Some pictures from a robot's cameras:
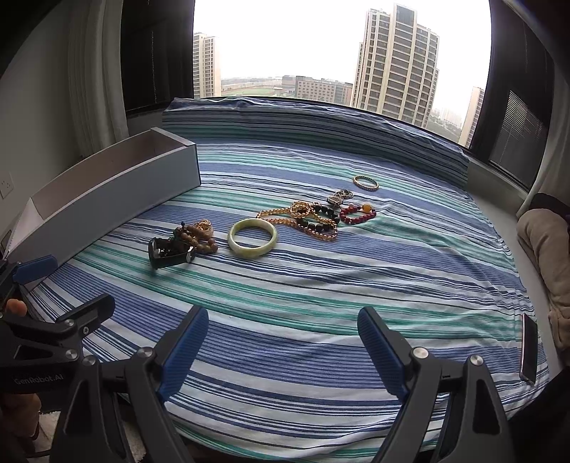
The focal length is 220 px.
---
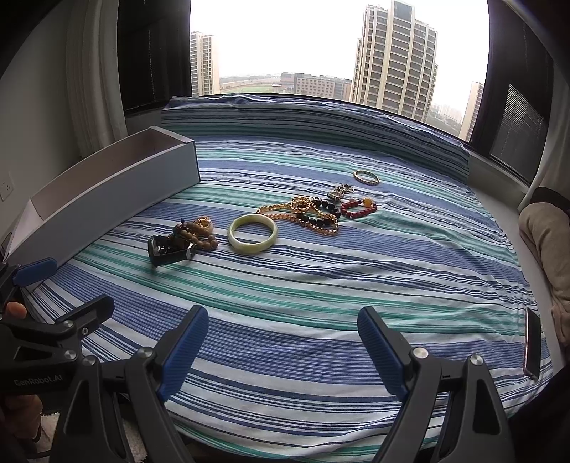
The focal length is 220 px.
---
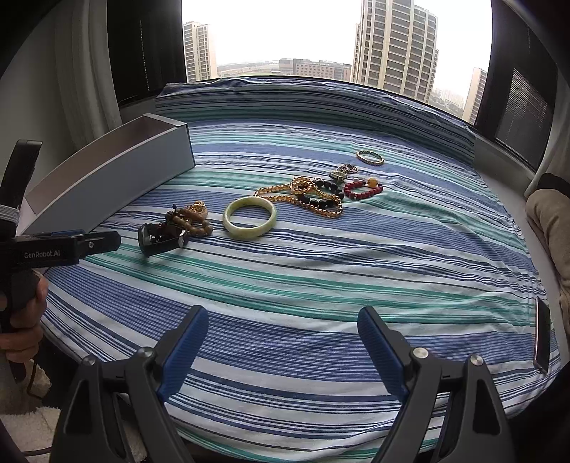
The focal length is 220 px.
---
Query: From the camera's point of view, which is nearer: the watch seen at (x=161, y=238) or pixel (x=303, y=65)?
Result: watch seen at (x=161, y=238)
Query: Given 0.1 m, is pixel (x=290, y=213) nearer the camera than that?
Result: no
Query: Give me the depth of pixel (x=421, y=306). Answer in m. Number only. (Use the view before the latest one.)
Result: 0.251
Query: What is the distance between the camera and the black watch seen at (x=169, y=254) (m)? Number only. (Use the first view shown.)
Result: 0.293
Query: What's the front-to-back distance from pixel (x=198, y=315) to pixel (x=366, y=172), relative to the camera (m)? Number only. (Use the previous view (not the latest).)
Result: 0.404
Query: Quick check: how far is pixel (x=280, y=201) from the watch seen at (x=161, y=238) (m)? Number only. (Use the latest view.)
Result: 0.186
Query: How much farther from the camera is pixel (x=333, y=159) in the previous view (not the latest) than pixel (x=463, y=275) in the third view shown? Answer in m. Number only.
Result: 0.304
